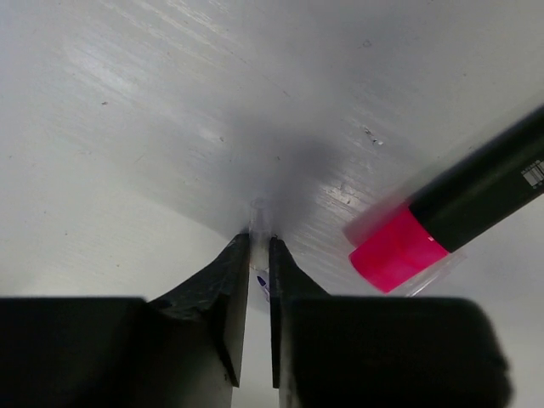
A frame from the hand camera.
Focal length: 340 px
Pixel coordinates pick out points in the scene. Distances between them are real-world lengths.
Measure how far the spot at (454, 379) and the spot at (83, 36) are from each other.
12.6 centimetres
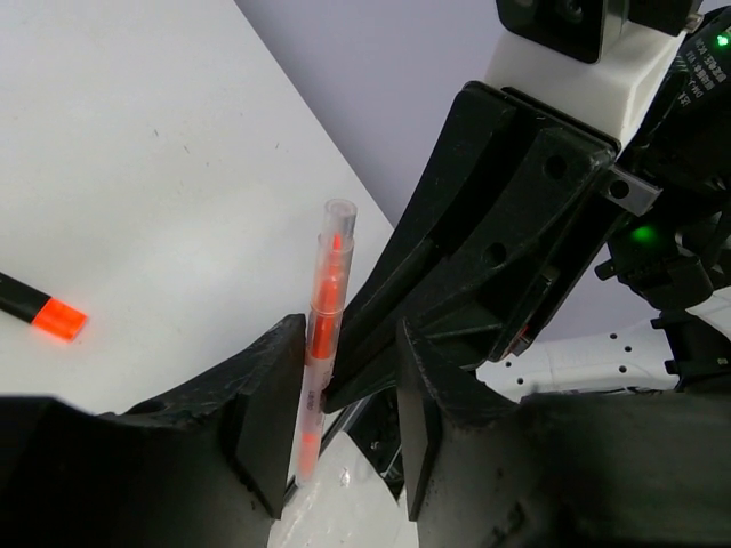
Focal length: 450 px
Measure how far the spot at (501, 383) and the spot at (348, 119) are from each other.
50.9 centimetres
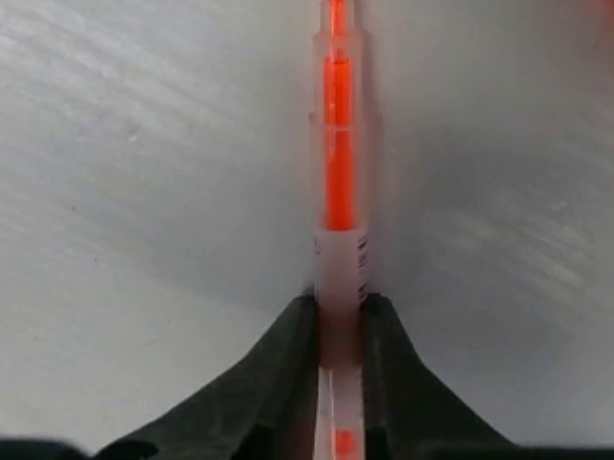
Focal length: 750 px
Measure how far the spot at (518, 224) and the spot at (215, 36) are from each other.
6.3 centimetres
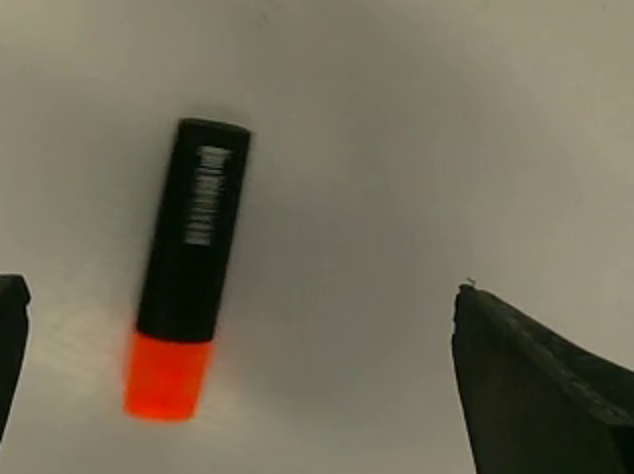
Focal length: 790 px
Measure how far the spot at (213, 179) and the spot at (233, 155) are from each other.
1.0 centimetres
